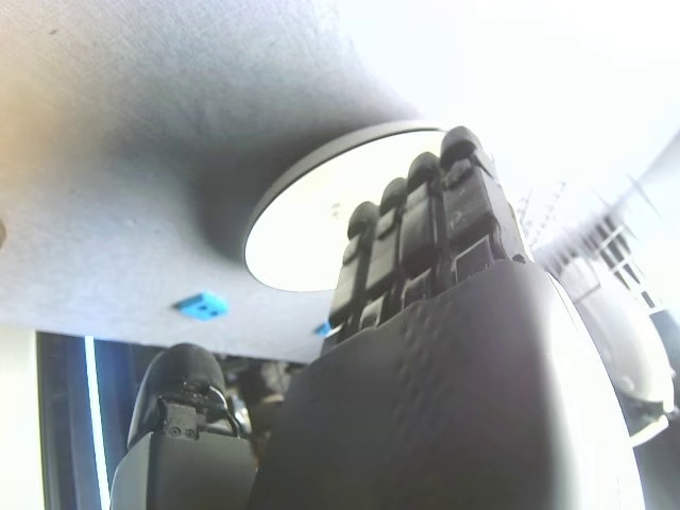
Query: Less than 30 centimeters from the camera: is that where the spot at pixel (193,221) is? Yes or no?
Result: Yes
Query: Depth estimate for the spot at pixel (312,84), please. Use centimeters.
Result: 16.4 centimeters.
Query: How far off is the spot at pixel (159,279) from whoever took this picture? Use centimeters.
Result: Roughly 26.3 centimeters from the viewpoint.
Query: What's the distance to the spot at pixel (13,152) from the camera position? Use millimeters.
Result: 138 millimeters from the camera.
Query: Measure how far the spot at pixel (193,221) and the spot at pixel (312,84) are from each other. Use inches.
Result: Looks like 4.5 inches.
